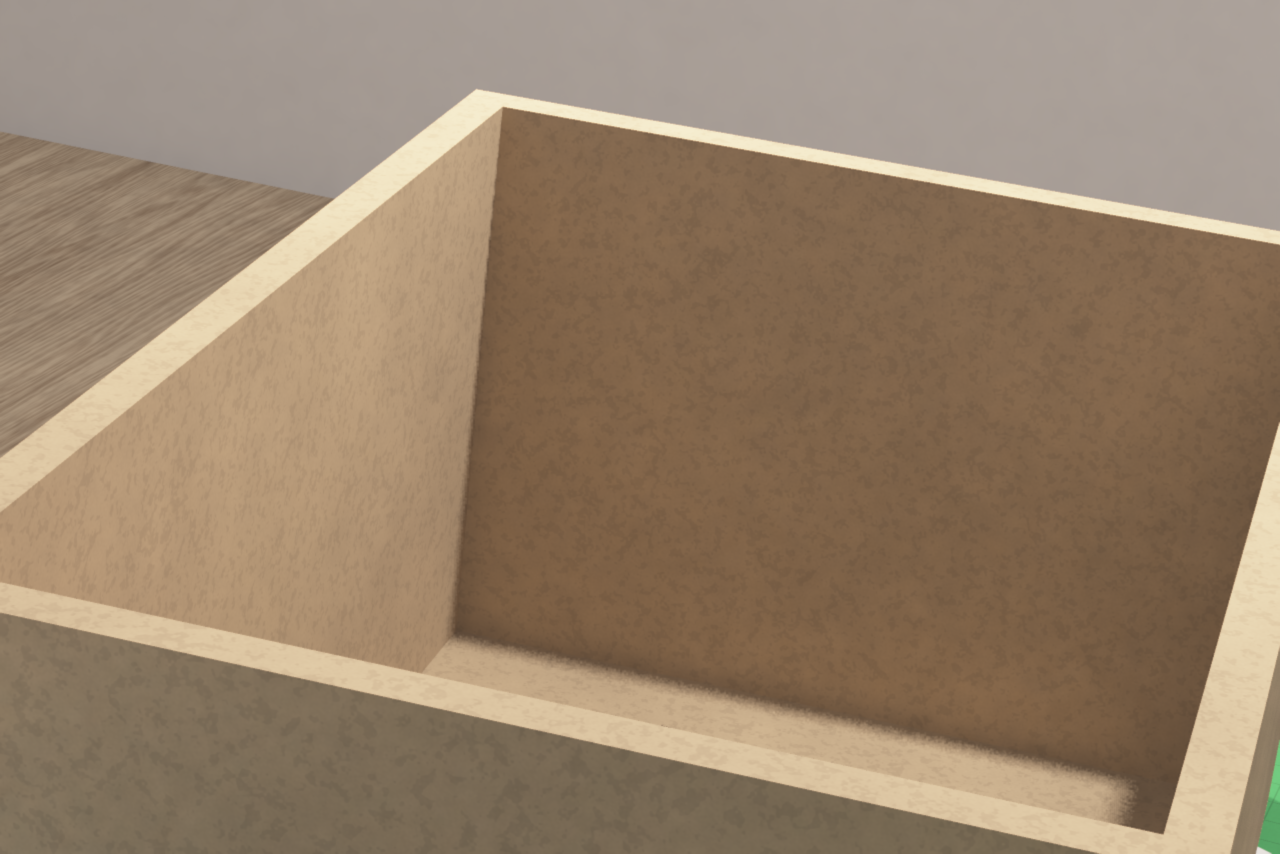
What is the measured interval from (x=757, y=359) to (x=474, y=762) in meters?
0.37

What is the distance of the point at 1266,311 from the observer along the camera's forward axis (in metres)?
0.91

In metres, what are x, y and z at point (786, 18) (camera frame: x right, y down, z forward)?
(0.175, -0.488, 3.969)

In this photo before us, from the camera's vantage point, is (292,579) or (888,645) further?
(888,645)

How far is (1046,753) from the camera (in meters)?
0.98

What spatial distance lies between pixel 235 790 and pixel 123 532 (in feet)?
0.41

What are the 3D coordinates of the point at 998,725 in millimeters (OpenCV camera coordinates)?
(105, 88, 978)

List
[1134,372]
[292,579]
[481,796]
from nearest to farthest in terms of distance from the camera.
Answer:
[481,796], [292,579], [1134,372]

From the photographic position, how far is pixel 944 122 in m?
3.95

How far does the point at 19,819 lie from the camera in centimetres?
63.2

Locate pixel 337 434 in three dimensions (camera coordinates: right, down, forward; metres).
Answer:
(-0.079, 0.002, 0.863)

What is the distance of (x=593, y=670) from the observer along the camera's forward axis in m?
1.00

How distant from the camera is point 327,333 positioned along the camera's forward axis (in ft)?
2.75

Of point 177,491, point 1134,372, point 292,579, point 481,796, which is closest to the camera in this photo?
point 481,796

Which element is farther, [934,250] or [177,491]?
[934,250]

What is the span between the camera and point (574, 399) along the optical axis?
0.98m

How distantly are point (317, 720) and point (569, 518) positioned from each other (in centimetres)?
38.9

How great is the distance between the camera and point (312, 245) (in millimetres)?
826

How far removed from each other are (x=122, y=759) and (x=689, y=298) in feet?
1.21

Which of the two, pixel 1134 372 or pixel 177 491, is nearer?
pixel 177 491

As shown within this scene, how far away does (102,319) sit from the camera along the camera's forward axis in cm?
375.3

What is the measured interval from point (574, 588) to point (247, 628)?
19.5cm

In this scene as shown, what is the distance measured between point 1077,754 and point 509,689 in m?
0.17
